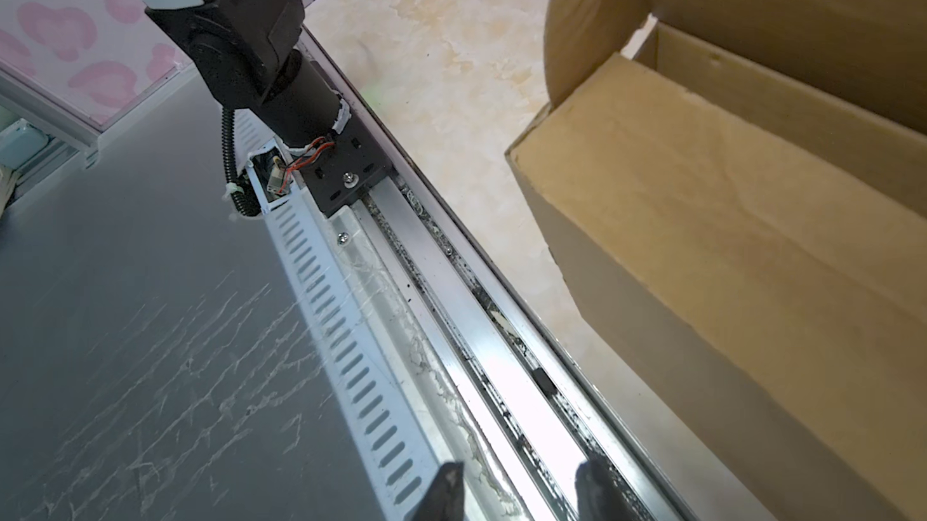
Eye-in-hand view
1. How far forward of the tool tip is the box @ (827,197), along the tool axis (centimetres)? Round it.
3
2. What's the horizontal offset of the box @ (827,197) from the tool tip in this view (centimetres)? Round it. Positive means right.
7
